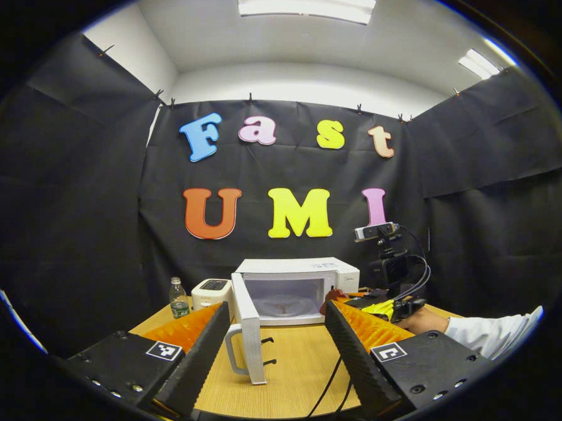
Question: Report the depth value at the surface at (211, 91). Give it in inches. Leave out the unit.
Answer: 44.0

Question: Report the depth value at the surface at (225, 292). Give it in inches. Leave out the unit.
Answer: 22.5

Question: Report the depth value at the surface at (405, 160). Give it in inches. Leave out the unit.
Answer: 45.0

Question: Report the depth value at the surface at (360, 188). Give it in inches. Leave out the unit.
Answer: 42.7

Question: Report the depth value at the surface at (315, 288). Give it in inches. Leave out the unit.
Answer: 26.4

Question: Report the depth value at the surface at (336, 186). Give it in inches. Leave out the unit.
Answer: 42.9

